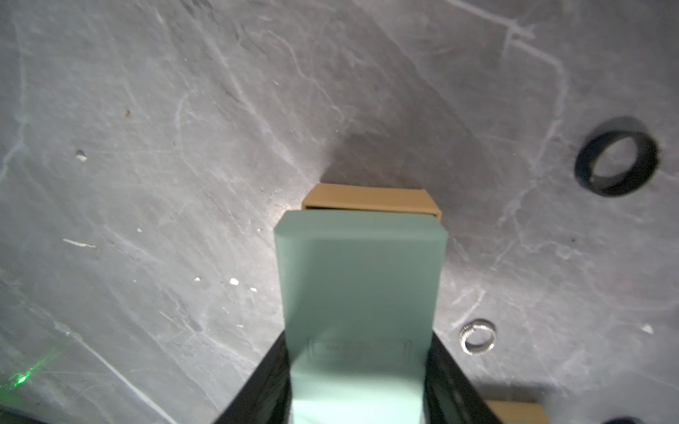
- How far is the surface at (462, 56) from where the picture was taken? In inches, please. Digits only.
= 3.4
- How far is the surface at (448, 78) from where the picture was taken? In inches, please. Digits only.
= 3.5
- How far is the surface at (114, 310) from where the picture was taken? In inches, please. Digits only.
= 5.9
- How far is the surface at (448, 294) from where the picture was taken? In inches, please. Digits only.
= 4.8
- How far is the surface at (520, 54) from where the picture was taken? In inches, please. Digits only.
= 3.3
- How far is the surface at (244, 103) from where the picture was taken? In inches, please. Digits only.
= 3.9
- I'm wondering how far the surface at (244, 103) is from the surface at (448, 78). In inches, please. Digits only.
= 3.2
